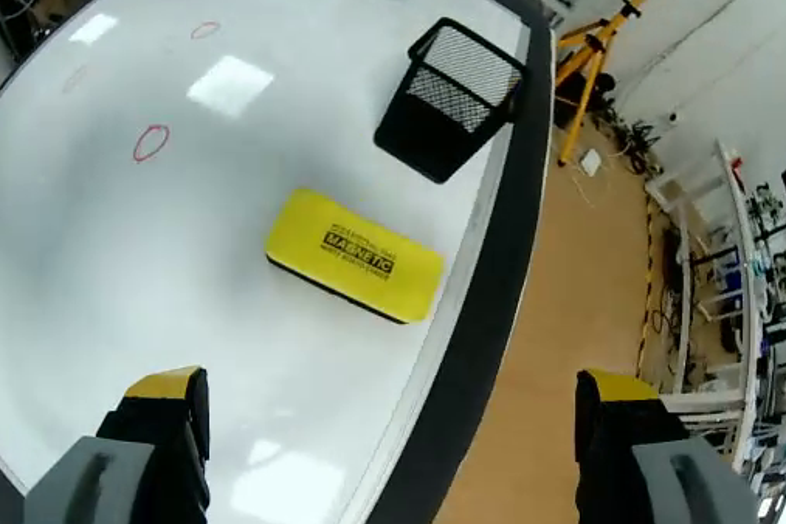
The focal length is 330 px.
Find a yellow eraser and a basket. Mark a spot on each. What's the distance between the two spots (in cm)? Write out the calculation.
Yellow eraser: at (365, 264), depth ≈ 19.9 cm
Basket: at (455, 98), depth ≈ 18.7 cm
Offset in the image plane ≈ 11.6 cm
Depth offset = 19.9 − 18.7 = 1.2 cm
Distance = √(offset in the image plane² + depth offset²) = √(11.6² + 1.2²) = 11.7 cm
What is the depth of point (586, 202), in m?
1.524
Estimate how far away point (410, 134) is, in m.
0.239
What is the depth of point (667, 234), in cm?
181.4
